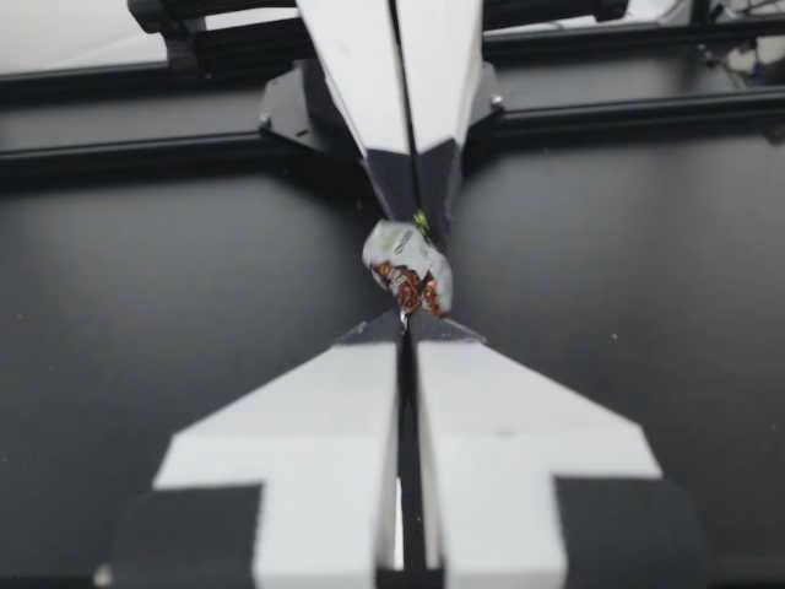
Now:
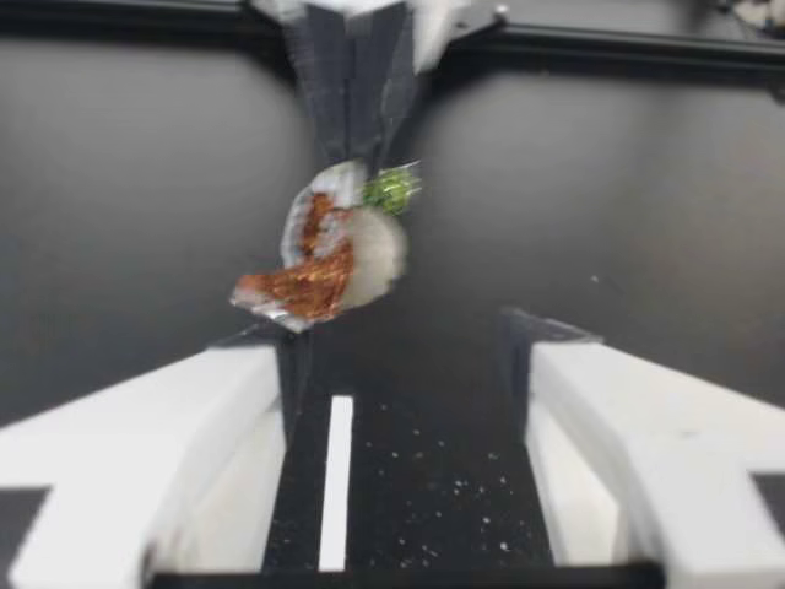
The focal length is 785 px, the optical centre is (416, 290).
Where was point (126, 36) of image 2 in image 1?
[166, 174]
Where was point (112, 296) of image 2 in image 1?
[175, 410]
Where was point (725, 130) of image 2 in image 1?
[726, 178]
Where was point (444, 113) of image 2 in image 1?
[458, 201]
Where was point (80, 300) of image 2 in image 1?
[148, 417]
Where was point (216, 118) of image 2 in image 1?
[252, 236]
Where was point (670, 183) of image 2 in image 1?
[678, 235]
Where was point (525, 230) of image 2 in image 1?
[545, 298]
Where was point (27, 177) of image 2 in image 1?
[91, 313]
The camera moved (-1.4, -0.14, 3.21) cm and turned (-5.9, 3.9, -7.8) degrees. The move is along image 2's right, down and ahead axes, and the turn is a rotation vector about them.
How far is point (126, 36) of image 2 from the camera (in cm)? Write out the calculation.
Same point in image 1: (166, 174)
Lens distortion: small
Without the rotation = (166, 174) rotated by (5.9, -3.9, 7.8) degrees = (124, 48)
Disparity in y = 48 - 36 = 12 px
Pixels from centre = 48 - 290 = -242 px
Depth = (focal length × move down - pixels from centre × move ahead) / disparity = (785 × (-0.14) - (-242) × 3.21) / 12 = (-109.9 - (-776.82)) / 12 = 666.92 / 12 = 55.6 cm
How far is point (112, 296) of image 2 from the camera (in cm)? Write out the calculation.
Same point in image 1: (175, 410)
Lens distortion: small
Without the rotation = (175, 410) rotated by (5.9, -3.9, 7.8) degrees = (109, 293)
Disparity in x = 109 - 112 = -3 px, too small to triangulate
Estimated depth ≈ 37.8 cm
